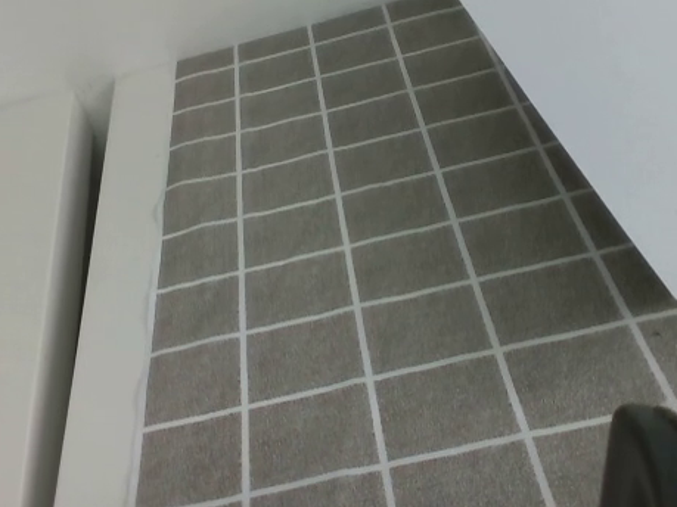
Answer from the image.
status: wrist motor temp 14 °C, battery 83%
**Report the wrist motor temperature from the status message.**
14 °C

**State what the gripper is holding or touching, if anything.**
The gripper doesn't appear to be holding anything, as only a dark piece of it shows at the lower right corner.

**How far is the spot seen at column 108, row 366 away from the spot at pixel column 465, row 487 (mm)? No need to be exact.**
155 millimetres

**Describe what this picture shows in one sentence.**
A grey surface with a grid of white lines lies between white surfaces on the left and upper right, with a dark object poking in at the lower right corner.

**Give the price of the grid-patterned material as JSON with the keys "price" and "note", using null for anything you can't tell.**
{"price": null, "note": "The price can't be told from the photo."}

**Please tell me whether the spot at pixel column 465, row 487 or the spot at pixel column 143, row 86 is farther from the camera.**
The spot at pixel column 143, row 86

**Estimate the distance between the camera and the spot seen at column 108, row 366. Measure in mm. No need to be exact.**
355 millimetres

**Of the two, the spot at pixel column 398, row 6 and the spot at pixel column 50, row 375, which is closest to the camera?**
The spot at pixel column 50, row 375

